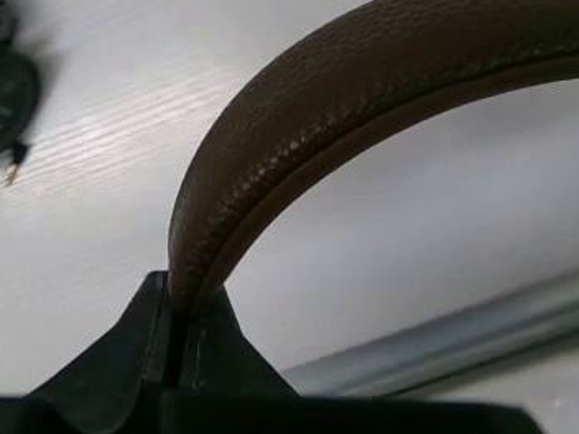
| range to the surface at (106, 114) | 37 centimeters |
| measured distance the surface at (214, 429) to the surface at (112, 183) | 35 centimeters |
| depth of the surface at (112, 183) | 37 centimeters |
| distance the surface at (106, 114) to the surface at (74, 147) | 3 centimeters |
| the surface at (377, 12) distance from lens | 11 centimeters |
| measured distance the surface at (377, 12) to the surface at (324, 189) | 27 centimeters |
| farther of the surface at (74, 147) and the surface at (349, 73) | The surface at (74, 147) |
